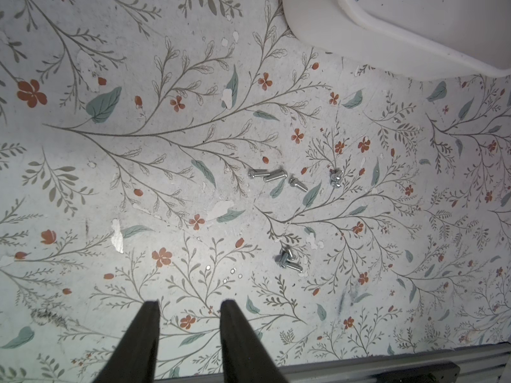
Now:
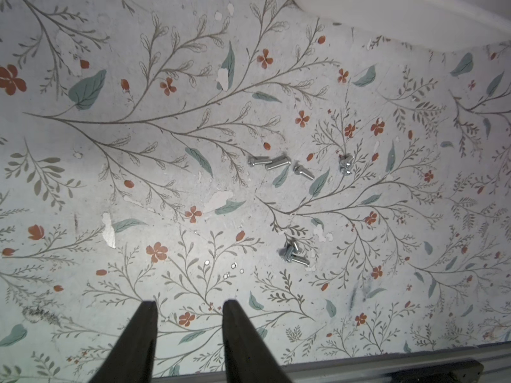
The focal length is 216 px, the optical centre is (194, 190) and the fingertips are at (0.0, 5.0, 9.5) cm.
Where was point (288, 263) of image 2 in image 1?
[283, 269]
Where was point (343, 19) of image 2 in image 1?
[335, 49]
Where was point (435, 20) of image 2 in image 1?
[412, 56]
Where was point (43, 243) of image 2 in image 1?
[54, 247]
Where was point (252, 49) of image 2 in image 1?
[253, 72]
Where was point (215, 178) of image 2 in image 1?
[217, 188]
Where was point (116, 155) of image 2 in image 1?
[127, 165]
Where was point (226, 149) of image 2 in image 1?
[228, 162]
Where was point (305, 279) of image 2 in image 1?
[298, 284]
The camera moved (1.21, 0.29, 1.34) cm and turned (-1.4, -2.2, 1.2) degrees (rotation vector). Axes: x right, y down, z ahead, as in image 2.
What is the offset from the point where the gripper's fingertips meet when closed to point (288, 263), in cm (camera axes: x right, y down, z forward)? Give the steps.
In image 1: (283, 269)
Lens distortion: small
Corrected for the turn = (283, 269) rotated by (1.4, 2.2, -1.2) degrees = (294, 262)
Disparity in x = 294 - 288 = 6 px, too small to triangulate
Estimated depth ~ 23.2 cm
Right of the camera ~ 10.2 cm
Down from the camera ~ 7.4 cm
Offset = (right, down, depth) - fingertips = (10.2, 7.4, 23.2) - (0.0, 5.0, 9.5) = (10.2, 2.4, 13.7) cm
Would the fingertips close on that exact spot? no
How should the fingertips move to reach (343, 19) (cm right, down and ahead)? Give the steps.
In image 1: (335, 49)
Lens distortion: small
Corrected for the turn = (335, 49) rotated by (1.4, 2.2, -1.2) degrees = (346, 34)
Disparity in y = 34 - 19 = 15 px
Pixels from centre = 34 - 190 = -156 px
Depth = (focal length * move down - pixels from centre * move ahead) / disparity = (216 * 0.29 - (-156) * 1.34) / 15 = (62.64 - (-209.04)) / 15 = 271.68 / 15 = 18.1 cm
Right of the camera ~ 12.6 cm
Down from the camera ~ -13.5 cm
Offset = (right, down, depth) - fingertips = (12.6, -13.5, 18.1) - (0.0, 5.0, 9.5) = (12.6, -18.5, 8.6) cm
Would the fingertips close on that exact spot? no
